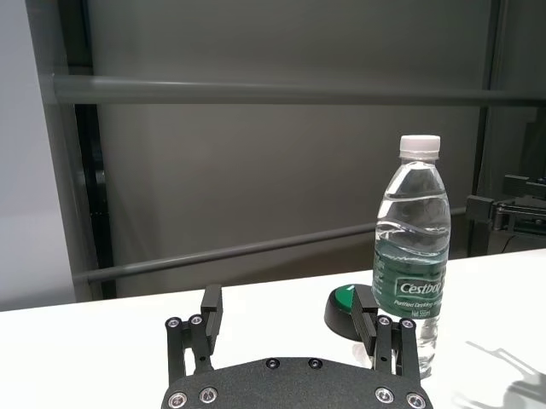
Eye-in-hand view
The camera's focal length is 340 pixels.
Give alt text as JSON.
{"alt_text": "A robot gripper in front of a white table with a clear plastic water bottle and a black and green round object"}
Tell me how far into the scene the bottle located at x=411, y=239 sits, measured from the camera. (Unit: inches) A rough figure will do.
11 inches.
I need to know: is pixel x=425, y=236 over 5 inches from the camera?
Yes.
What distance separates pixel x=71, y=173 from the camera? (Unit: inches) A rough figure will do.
23 inches.
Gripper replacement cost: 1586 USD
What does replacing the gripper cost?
1586 USD
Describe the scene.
A dark gripper with two open fingers reaches over a white table. On the right stands a clear plastic bottle with a white cap and green label, beside a round black object with a green top. Behind the table are a grey panel and horizontal bars.
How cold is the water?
Can't tell from the photo.
